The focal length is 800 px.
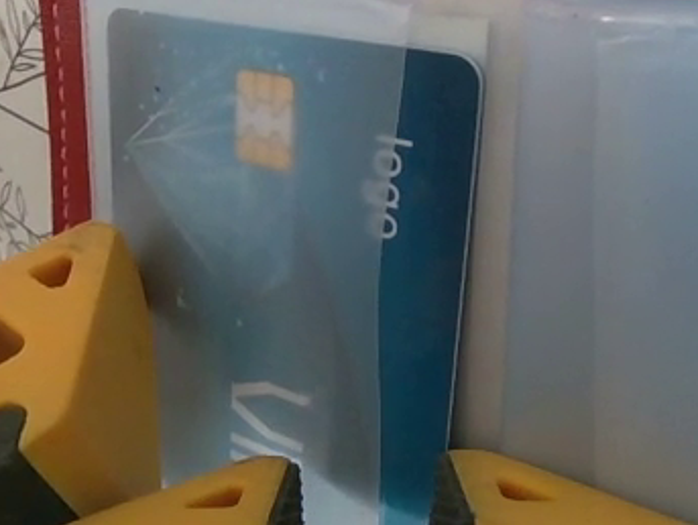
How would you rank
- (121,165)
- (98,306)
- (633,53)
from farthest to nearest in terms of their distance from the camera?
(121,165) → (98,306) → (633,53)

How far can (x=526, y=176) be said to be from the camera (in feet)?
0.258

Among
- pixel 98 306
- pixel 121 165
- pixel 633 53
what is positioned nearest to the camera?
pixel 633 53

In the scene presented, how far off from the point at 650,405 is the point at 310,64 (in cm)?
5.1

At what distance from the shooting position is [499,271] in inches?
3.32

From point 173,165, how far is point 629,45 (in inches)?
2.44

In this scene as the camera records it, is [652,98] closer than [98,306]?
Yes

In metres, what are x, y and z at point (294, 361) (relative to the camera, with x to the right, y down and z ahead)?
(-0.007, 0.013, 0.106)

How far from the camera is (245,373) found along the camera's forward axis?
0.112 m

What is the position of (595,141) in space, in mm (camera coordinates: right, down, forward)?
(23, -11, 73)

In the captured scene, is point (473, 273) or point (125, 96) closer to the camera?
point (473, 273)

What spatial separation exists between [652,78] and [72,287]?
6.5 cm

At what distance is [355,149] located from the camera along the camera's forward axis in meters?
0.090

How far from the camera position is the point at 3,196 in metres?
0.141

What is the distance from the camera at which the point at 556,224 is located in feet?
0.257

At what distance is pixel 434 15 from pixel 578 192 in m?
0.023

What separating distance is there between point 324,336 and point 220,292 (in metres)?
0.017

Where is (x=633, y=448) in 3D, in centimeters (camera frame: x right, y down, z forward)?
(2.8, 1.8, 8.0)

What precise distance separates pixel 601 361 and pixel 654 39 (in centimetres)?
3.2

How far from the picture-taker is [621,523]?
0.074m

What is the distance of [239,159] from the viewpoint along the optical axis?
101 mm

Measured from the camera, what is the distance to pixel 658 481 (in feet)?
0.263
